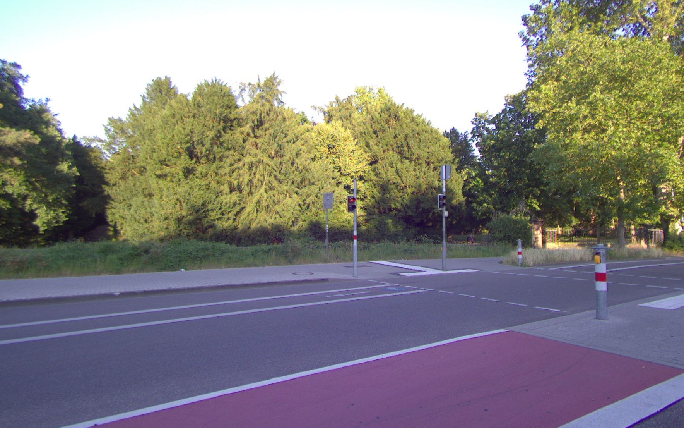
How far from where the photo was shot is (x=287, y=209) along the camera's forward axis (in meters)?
33.1

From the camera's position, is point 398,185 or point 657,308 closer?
point 657,308

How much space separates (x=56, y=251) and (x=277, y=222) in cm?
2027

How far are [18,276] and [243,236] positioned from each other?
2205cm

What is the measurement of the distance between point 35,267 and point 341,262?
11356 mm

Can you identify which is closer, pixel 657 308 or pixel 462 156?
pixel 657 308

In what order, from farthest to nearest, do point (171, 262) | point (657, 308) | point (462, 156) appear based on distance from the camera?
point (462, 156), point (171, 262), point (657, 308)

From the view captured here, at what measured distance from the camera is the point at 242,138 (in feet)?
133

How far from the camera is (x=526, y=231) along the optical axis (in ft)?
115

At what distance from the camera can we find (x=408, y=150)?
1555 inches

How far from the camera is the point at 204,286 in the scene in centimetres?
1077

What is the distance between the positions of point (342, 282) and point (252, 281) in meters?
2.74

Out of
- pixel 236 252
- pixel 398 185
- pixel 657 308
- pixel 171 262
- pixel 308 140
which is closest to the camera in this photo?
pixel 657 308

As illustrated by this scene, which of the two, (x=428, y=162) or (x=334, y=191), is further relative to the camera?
(x=428, y=162)

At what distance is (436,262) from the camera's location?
58.5ft

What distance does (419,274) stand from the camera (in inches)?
540

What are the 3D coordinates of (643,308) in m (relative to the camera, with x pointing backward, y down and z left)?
(-7.33, 1.73, -5.75)

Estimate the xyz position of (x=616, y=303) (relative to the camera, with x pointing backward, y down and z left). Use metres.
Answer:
(-7.88, 1.78, -5.65)

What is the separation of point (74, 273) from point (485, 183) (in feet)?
157

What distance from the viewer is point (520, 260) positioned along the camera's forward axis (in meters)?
18.3

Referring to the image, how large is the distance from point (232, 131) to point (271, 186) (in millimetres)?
6358

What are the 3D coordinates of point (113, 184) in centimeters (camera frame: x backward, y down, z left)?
(-3866, -288, 2334)

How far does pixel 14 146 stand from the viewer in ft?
94.7
